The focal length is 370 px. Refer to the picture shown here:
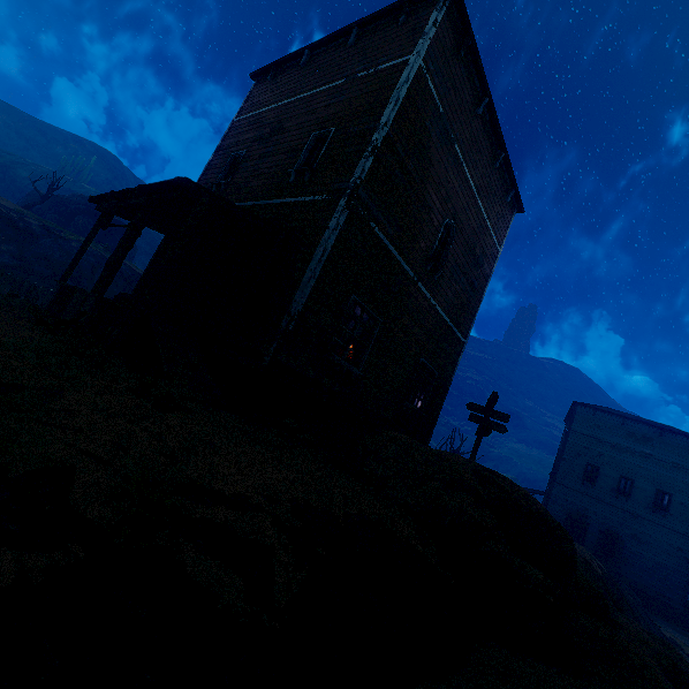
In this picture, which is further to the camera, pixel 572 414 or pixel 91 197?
pixel 572 414

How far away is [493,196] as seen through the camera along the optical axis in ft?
42.6

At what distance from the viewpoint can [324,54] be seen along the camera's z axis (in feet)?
37.7

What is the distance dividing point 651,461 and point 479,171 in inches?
979

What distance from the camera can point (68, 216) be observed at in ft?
117

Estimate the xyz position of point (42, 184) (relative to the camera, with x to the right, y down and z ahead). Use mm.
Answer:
(-43752, -23156, 53484)

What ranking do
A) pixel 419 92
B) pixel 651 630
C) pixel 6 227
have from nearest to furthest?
pixel 419 92 < pixel 651 630 < pixel 6 227

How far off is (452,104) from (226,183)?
7.01 metres

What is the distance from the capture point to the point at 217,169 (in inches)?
498

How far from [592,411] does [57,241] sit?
40237 millimetres

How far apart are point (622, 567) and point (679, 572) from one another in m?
2.87

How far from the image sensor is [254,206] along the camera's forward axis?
32.9ft

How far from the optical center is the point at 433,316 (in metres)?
11.5

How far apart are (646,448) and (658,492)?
9.09 ft

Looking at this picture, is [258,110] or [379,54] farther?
[258,110]

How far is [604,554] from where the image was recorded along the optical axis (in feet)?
79.3

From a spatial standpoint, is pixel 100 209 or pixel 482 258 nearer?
pixel 100 209

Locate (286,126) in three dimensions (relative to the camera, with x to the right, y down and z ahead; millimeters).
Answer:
(-1718, -6515, 10922)

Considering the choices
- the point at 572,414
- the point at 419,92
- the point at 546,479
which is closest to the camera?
the point at 419,92

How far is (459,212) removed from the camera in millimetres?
11404

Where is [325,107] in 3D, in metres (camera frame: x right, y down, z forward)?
(-0.51, -6.51, 10.05)

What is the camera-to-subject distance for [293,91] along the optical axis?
38.4 feet

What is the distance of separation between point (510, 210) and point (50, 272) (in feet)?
87.9
